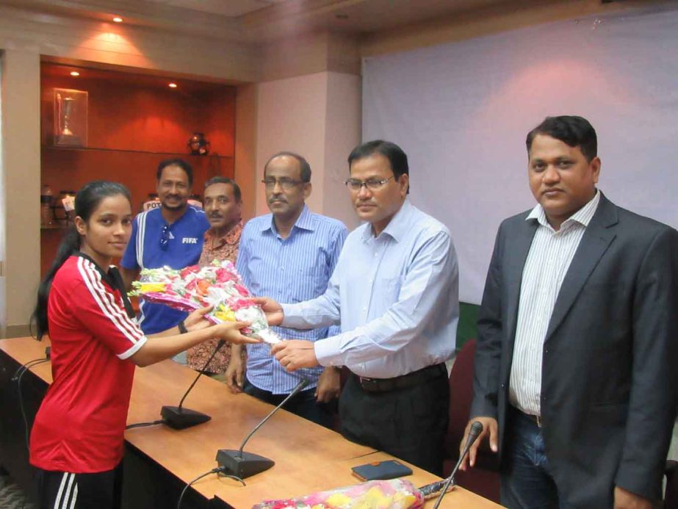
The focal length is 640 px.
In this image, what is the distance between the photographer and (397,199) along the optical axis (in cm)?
217

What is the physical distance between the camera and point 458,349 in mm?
4402

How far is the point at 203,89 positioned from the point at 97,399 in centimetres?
445

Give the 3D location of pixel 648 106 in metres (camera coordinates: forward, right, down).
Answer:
(3.36, 1.62, -0.78)

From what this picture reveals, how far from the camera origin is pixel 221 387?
275cm

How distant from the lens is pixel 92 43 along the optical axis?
464 centimetres

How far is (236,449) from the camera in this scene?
2047 millimetres

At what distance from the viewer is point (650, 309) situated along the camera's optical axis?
1589 millimetres

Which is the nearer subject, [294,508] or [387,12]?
[294,508]

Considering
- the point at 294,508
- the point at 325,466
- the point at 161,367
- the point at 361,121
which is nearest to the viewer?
the point at 294,508

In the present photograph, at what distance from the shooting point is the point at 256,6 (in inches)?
180

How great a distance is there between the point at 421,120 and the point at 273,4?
1325 millimetres

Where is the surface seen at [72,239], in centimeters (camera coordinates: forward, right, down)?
(206, -86, -5)

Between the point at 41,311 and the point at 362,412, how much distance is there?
3.61 ft

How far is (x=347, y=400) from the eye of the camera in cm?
221

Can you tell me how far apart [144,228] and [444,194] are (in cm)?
206

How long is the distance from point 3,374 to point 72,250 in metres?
1.60

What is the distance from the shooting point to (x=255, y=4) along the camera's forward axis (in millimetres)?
4496

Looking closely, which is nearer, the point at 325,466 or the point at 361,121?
the point at 325,466

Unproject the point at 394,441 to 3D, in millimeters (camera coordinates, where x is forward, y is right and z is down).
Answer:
(2082, 179, 610)

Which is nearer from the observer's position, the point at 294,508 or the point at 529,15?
the point at 294,508

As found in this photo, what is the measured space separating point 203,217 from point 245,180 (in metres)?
2.09

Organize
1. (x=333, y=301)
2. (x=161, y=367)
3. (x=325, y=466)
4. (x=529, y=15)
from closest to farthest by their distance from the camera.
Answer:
(x=325, y=466) → (x=333, y=301) → (x=161, y=367) → (x=529, y=15)
